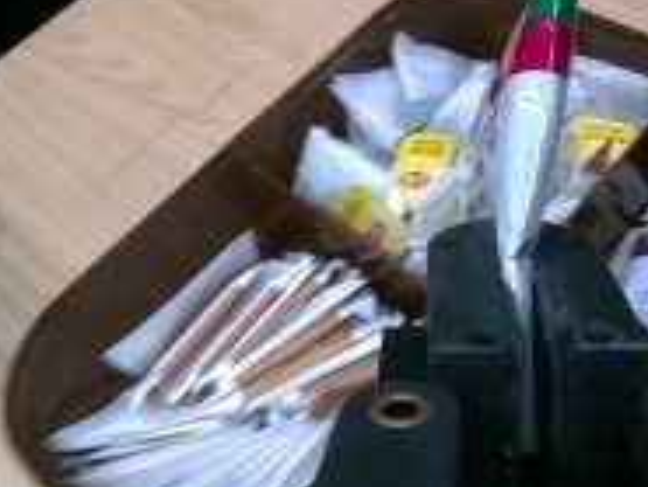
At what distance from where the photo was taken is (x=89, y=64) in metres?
0.48

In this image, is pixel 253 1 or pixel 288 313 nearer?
pixel 288 313

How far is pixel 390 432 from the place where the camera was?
0.07 meters

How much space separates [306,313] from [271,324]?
14 mm

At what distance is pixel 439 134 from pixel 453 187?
0.110ft

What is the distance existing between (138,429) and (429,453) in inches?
8.98

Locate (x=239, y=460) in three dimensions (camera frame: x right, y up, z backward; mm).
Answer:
(-25, -66, -240)

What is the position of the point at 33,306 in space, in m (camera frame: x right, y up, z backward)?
(-0.135, -0.029, -0.384)

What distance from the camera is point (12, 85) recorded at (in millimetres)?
488

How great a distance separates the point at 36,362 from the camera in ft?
0.93

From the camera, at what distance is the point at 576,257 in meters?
0.09

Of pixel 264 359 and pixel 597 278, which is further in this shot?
pixel 264 359

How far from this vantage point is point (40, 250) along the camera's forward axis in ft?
1.32

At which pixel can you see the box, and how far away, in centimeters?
[134,282], 29.8 centimeters

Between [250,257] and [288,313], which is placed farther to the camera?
[250,257]

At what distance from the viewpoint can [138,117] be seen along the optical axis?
1.426 ft

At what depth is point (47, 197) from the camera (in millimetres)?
423

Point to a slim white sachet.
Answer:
[537,85]

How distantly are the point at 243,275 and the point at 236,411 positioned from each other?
0.210 feet
